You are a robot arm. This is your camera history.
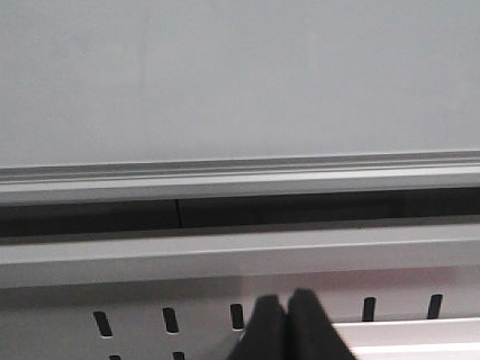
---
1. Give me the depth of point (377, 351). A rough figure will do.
0.33 m
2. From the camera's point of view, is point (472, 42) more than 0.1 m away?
Yes
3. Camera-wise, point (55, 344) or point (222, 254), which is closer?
Point (222, 254)
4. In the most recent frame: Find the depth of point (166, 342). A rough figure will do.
0.37 m
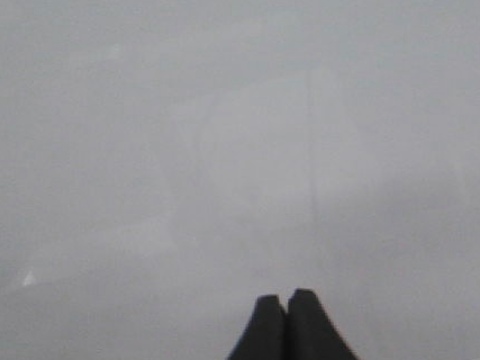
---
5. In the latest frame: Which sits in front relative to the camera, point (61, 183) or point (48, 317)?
Point (61, 183)
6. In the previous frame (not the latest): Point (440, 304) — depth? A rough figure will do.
0.34 m
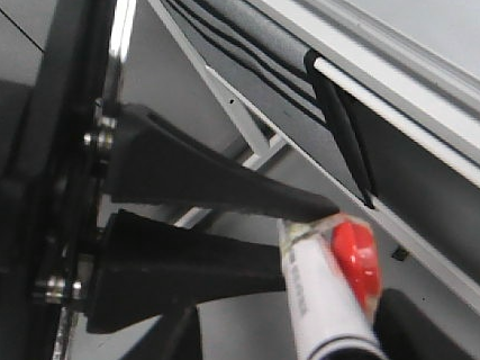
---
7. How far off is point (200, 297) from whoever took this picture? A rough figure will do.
0.17 m
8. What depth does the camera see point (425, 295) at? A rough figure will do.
1.01 m
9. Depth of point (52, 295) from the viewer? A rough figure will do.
0.16 m
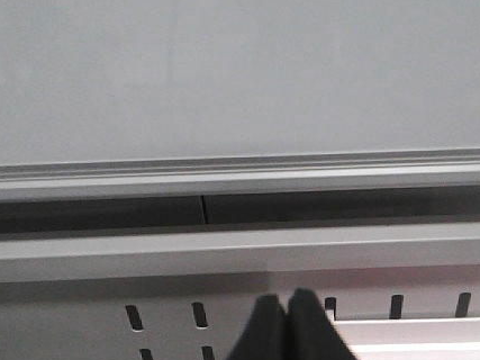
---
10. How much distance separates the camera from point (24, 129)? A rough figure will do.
0.28 m
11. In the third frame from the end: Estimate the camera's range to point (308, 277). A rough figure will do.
0.30 m
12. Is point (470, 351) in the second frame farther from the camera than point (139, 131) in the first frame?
Yes
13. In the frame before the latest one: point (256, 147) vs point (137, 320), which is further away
Point (256, 147)
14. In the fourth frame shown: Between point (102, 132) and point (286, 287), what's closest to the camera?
Point (102, 132)
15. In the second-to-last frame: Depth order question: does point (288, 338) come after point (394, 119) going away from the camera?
Yes
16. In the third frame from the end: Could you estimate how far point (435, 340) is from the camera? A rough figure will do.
0.31 m
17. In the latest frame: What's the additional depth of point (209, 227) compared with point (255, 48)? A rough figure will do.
0.06 m
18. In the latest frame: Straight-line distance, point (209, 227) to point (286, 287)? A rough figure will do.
0.06 m
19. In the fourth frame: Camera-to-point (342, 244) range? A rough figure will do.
0.29 m
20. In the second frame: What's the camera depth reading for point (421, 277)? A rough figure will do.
0.29 m
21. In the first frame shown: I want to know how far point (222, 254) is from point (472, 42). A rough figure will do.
0.16 m
